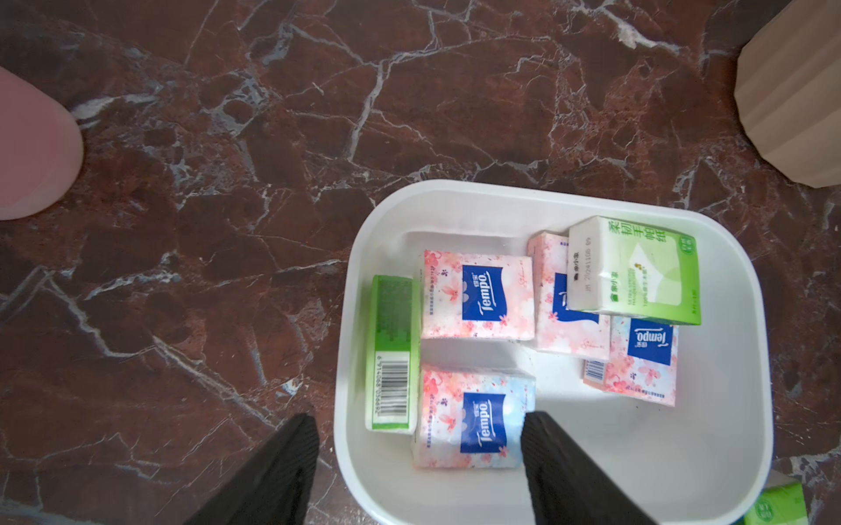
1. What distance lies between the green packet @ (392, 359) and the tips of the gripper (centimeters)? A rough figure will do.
The green packet @ (392, 359) is 6cm away.
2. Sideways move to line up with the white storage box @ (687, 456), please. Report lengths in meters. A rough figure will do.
Roughly 0.17m right.
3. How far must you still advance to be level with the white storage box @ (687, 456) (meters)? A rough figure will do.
Still 0.05m.
